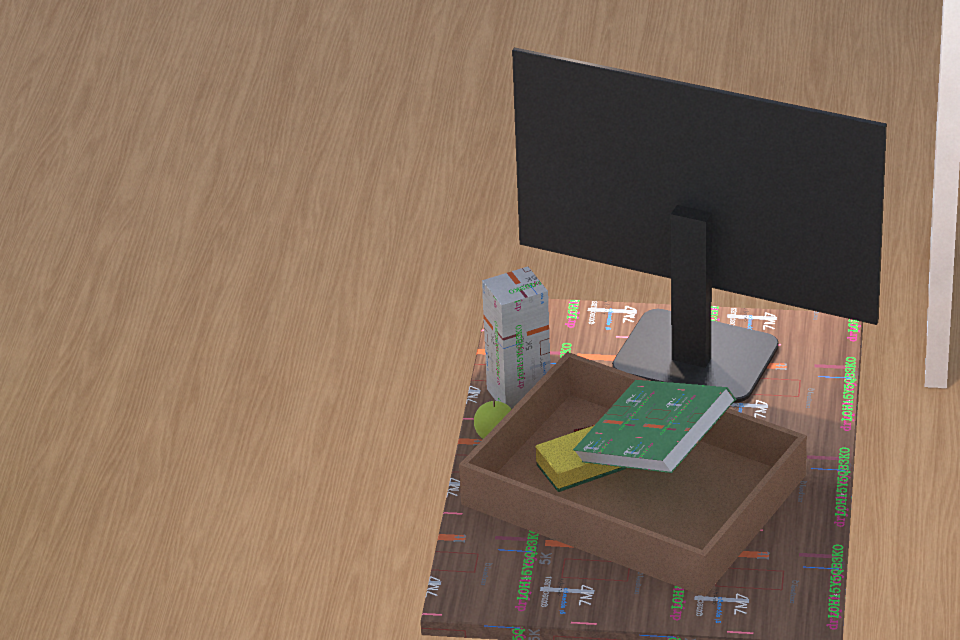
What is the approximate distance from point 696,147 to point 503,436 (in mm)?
502

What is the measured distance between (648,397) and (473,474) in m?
0.275

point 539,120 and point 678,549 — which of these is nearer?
point 678,549

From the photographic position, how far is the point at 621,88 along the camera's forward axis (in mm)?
4931

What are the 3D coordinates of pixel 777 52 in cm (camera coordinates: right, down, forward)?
(64.6, -58.1, 743.3)

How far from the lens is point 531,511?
485.0cm

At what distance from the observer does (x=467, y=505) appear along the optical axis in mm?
4919

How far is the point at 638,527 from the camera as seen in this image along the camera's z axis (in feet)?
15.606

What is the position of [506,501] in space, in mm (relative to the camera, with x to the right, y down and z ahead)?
(38, 258, 4868)

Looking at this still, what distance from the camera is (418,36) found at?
7.538m

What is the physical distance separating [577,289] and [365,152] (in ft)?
2.175

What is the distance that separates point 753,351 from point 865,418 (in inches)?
51.30

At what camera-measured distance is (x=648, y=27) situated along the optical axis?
7.532 metres

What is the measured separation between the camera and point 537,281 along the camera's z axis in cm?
500.2

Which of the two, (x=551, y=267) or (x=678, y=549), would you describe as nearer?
(x=678, y=549)

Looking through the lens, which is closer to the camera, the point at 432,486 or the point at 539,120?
the point at 539,120

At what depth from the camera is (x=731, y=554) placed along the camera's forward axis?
15.709 ft
